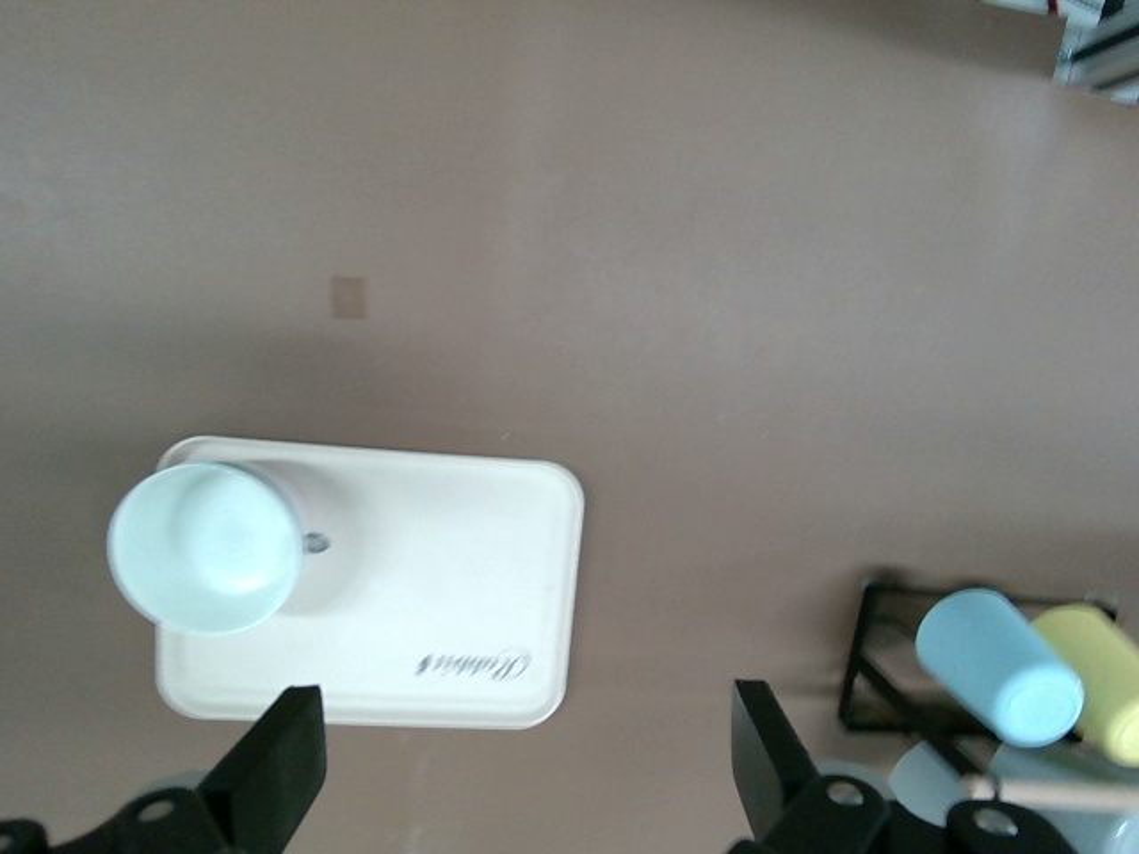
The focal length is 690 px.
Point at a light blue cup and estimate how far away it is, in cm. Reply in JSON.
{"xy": [979, 644], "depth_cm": 46.9}
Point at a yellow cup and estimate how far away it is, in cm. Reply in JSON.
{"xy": [1086, 639], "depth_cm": 48.5}
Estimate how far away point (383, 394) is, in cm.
50.7
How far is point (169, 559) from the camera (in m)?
0.483
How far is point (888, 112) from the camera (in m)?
0.507
